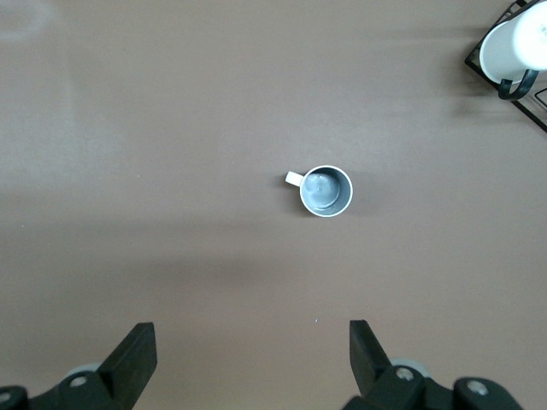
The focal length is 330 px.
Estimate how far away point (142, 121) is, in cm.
61.5
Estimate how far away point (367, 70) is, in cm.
58.9
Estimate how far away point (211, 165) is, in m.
0.619
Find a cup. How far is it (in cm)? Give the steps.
Pixel: (326, 187)
Endpoints: (315, 167), (325, 216)
Apparent size = sqrt((325 - 315)^2 + (216 - 167)^2) = 50 px
Physical size: about 8.9 cm
Depth = focal length * physical size / apparent size = 330 * 8.9 / 50 = 58.7 cm
